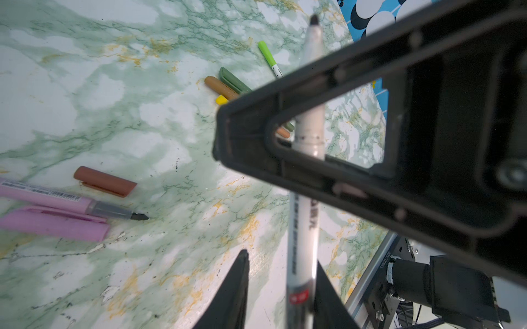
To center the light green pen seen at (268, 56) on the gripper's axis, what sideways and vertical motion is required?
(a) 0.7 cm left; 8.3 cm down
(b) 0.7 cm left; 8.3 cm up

b

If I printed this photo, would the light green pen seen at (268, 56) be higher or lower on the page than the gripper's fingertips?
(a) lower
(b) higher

b

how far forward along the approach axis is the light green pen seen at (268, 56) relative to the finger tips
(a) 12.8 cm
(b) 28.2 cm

b

